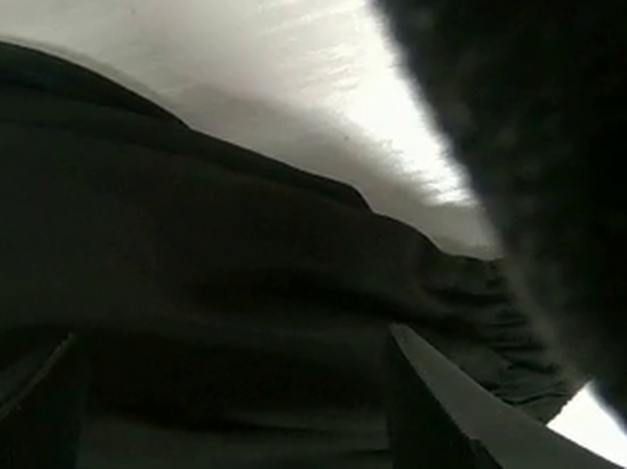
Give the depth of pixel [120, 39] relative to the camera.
17.7 centimeters
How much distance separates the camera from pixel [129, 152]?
17.4 centimeters
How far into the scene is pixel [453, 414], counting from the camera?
10.3 centimeters
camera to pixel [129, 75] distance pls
18.0 centimeters
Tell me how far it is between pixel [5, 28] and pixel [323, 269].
8.5 centimeters
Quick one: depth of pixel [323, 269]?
18.3 centimeters
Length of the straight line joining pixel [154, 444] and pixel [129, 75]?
8.0 centimeters
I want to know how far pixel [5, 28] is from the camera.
17.3 centimeters
